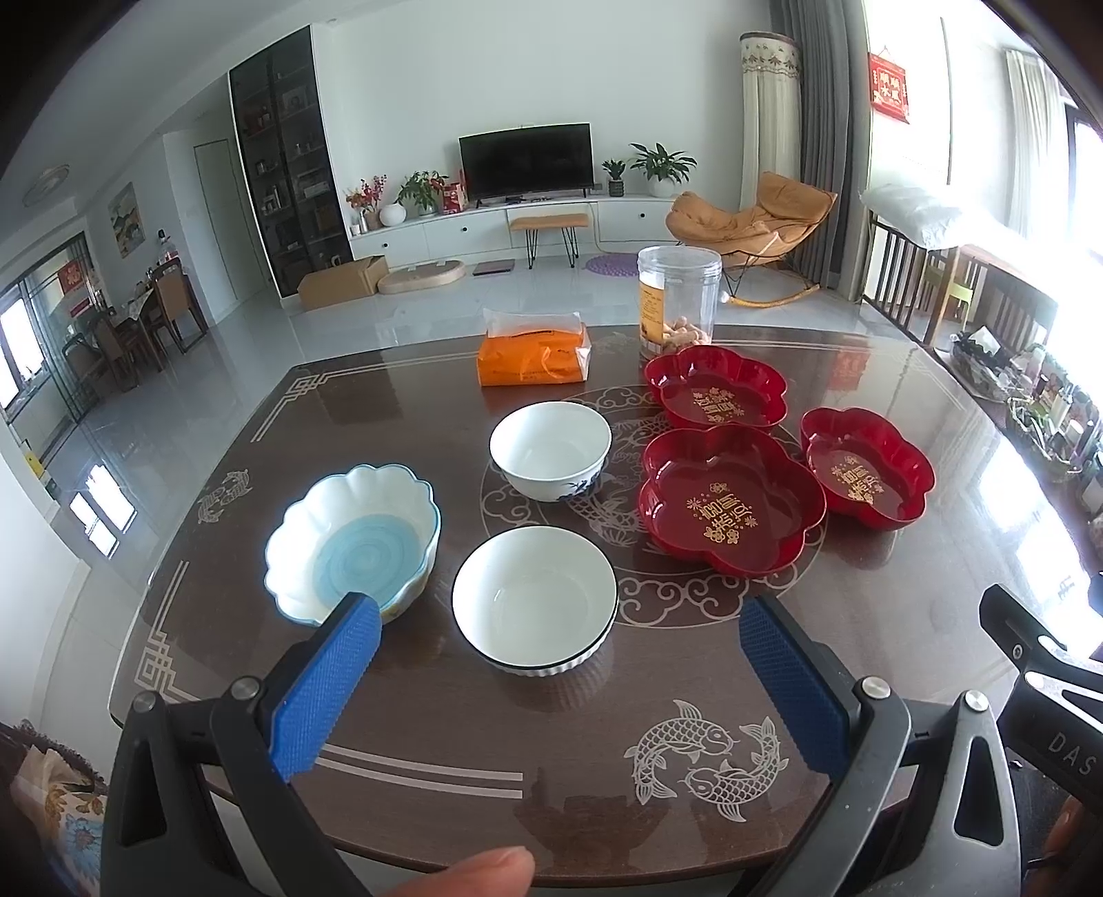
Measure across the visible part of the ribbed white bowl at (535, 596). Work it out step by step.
Real size ≈ 11.3 cm
Edges: (480, 656), (592, 543)
Size in pixels = √((592 − 480)² + (656 − 543)²) = 159 px
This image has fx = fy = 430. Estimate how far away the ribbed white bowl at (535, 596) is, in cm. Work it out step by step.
Depth = focal length × real size / size in pixels = 430 × 11.3 / 159 = 30.6 cm
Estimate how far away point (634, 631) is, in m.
0.312
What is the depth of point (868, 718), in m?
0.055
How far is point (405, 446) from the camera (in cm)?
49.6
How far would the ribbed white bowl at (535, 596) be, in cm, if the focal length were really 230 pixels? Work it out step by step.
Depth = focal length × real size / size in pixels = 230 × 11.3 / 159 = 16.3 cm
